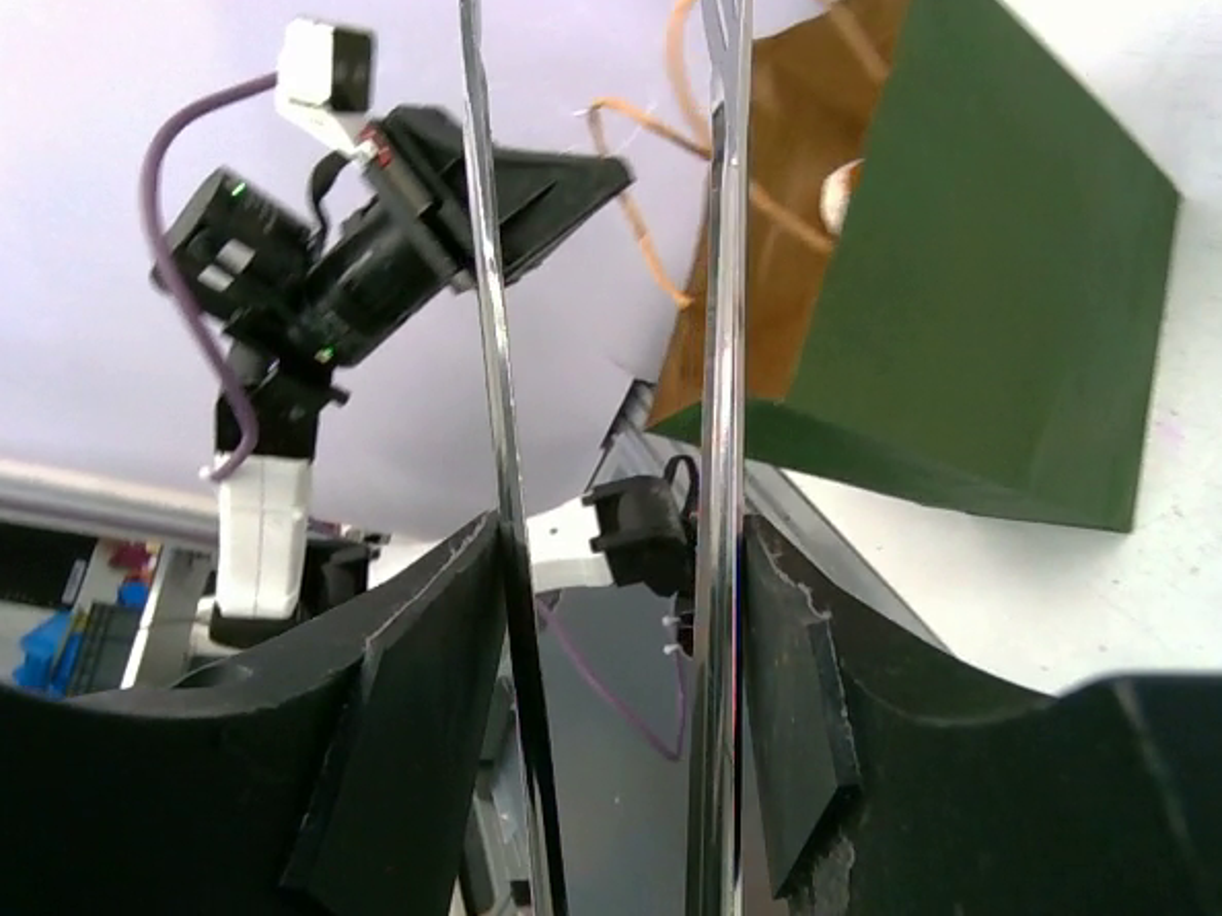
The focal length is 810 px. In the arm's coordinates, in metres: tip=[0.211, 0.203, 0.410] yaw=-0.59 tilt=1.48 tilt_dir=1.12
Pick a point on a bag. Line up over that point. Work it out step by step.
Bag: at (957, 361)
Spot straight below the gripper: right of the image
Gap right in the image ≈ -0.049 m
Gap up in the image ≈ 0.149 m
Image right, in the arm's axes = (cos(yaw), sin(yaw)) = (cos(-0.59), sin(-0.59)) = (0.831, -0.556)
Image up, in the arm's axes = (-sin(yaw), cos(yaw)) = (0.556, 0.831)
Move = gap right · image right + gap up · image up = -0.049 · (0.831, -0.556) + 0.149 · (0.556, 0.831) = (0.042, 0.151) m
Target = tip + move = (0.211, 0.203) + (0.042, 0.151) = (0.253, 0.354) m
Distance to move = √(0.042² + 0.151²) = 0.157 m
Already lined up (within 0.02 m)? 0.157 ≥ 0.02, so no
